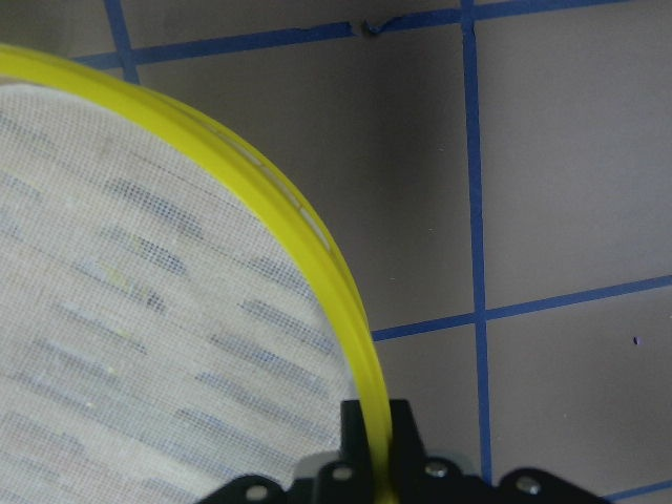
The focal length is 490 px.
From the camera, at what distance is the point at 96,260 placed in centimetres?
15.5

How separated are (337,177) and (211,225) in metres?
0.226

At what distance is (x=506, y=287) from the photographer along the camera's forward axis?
1.354ft

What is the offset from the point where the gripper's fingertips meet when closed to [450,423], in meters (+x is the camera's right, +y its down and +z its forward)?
(0.090, 0.102, 0.288)

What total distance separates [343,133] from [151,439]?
0.252m

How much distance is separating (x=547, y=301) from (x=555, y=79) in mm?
184

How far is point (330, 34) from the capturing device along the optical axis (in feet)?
1.098

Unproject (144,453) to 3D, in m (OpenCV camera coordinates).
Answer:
(-0.068, 0.070, 0.166)

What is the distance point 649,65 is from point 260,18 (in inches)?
11.58

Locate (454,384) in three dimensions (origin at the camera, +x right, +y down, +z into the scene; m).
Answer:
(0.100, 0.122, 0.435)

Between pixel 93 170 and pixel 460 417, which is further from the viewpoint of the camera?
pixel 460 417

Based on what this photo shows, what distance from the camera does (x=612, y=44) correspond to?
1.186ft

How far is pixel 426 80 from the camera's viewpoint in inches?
13.87

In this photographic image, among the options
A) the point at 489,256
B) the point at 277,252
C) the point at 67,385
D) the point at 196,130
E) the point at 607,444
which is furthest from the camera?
the point at 607,444

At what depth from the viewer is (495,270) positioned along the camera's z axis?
1.334 feet

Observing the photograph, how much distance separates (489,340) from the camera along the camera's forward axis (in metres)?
0.426

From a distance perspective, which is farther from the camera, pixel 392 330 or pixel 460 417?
pixel 460 417

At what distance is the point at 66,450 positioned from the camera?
17.1 cm

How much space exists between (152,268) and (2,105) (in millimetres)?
64

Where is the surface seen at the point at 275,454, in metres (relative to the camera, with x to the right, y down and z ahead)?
(-0.022, 0.068, 0.160)

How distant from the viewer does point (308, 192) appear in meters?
0.366

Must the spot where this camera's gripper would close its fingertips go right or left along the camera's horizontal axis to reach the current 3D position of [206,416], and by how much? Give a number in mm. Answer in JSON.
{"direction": "left", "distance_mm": 56}

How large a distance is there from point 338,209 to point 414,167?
0.066 metres

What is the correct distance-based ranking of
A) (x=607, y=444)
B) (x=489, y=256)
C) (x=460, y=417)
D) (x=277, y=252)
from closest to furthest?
(x=277, y=252)
(x=489, y=256)
(x=460, y=417)
(x=607, y=444)

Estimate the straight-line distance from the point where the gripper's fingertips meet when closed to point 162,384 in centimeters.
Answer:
7.2

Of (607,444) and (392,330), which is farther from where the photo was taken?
(607,444)

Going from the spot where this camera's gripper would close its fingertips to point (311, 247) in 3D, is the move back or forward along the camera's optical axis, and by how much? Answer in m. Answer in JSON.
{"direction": "back", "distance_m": 0.044}
